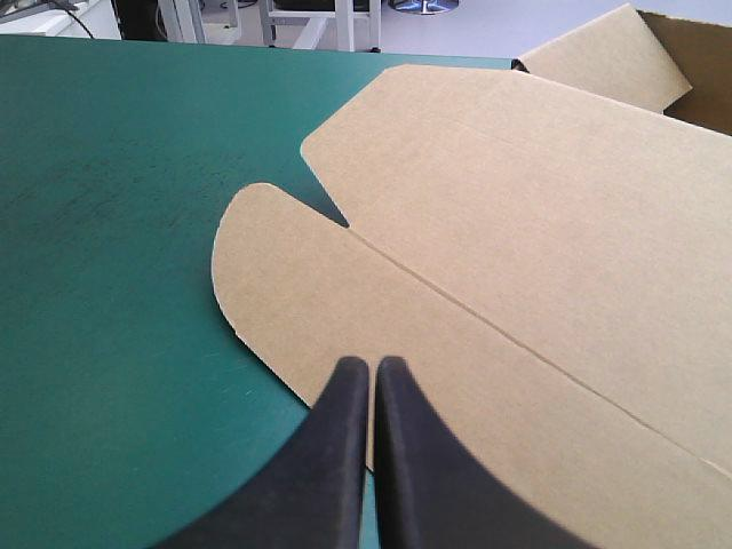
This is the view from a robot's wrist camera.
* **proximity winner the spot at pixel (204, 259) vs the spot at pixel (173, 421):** the spot at pixel (173, 421)
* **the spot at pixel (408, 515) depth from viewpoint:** 7 cm
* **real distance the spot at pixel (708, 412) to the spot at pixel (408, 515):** 26 cm
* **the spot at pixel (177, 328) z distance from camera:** 36 cm
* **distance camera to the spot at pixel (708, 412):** 27 cm
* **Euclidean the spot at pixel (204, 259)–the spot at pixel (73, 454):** 16 cm
